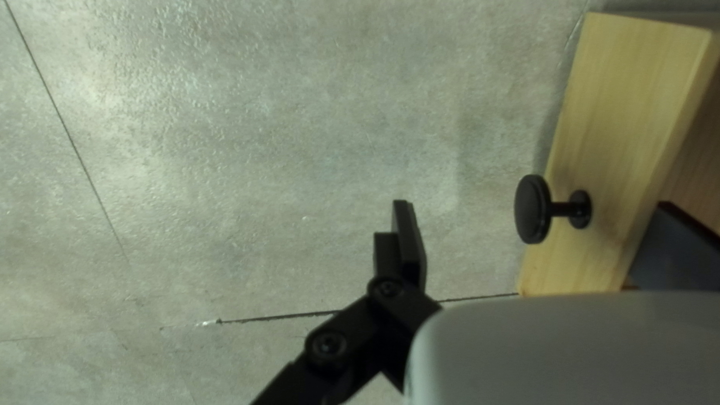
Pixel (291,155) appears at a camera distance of 206 millimetres.
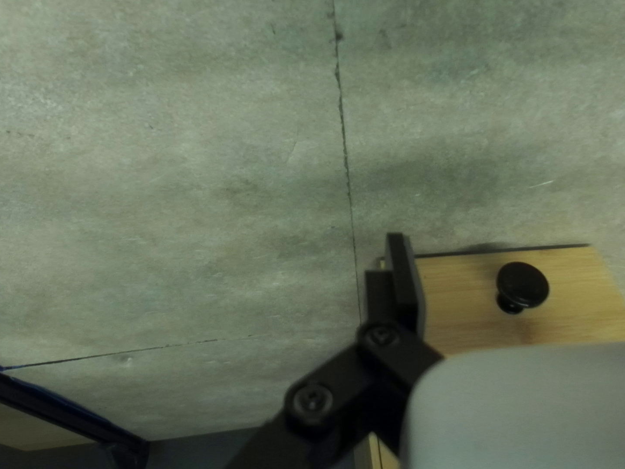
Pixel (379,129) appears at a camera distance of 217 millimetres.
